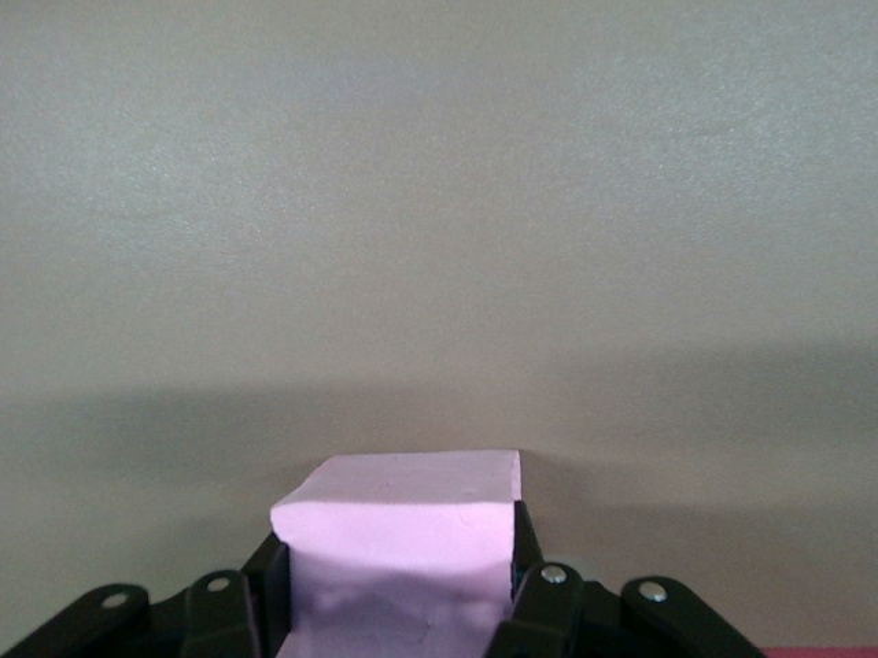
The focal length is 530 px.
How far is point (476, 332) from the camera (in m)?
0.180
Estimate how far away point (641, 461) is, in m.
0.179
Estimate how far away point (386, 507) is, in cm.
12.1
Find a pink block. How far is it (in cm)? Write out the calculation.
Pixel: (401, 540)
Opposite edges: (292, 554), (511, 554)
Size in pixels = 511 - 292 = 219 px
Physical size ~ 5.1 cm
Depth = focal length * physical size / size in pixels = 530 * 5.1 / 219 = 12.3 cm
